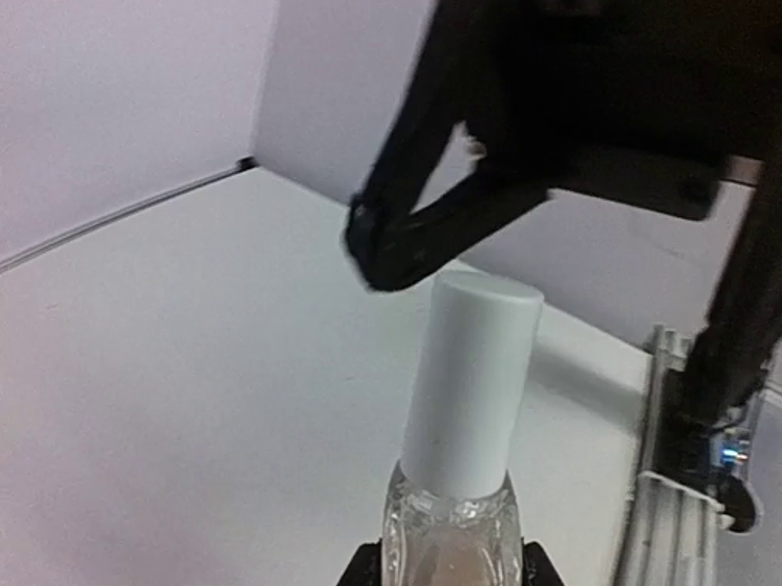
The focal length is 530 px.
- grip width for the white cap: 15 mm
